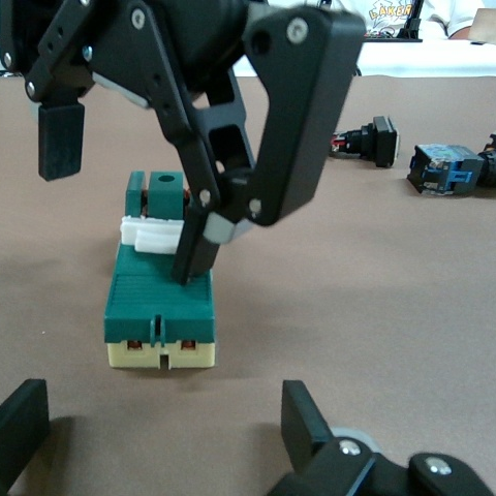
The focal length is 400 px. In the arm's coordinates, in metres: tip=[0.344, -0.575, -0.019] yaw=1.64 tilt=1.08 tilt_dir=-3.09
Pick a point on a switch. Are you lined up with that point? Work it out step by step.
Switch: at (162, 306)
Where the gripper would land if lowered straight down: (165, 403)
Offset right in the image ≈ -0.001 m
Offset up in the image ≈ 0.016 m
Image right, in the arm's axes = (cos(yaw), sin(yaw)) = (cos(1.64), sin(1.64)) = (-0.069, 0.998)
Image up, in the arm's axes = (-sin(yaw), cos(yaw)) = (-0.998, -0.069)
Move = offset right × image right + offset up × image up = -0.001 × (-0.069, 0.998) + 0.016 × (-0.998, -0.069) = (-0.016, -0.002) m
Target = tip + move = (0.344, -0.575) + (-0.016, -0.002) = (0.328, -0.577) m
Length of the move = √((-0.016)² + (-0.002)²) = 0.016 m
Lined up (within 0.02 m)? 0.016 < 0.02, so yes
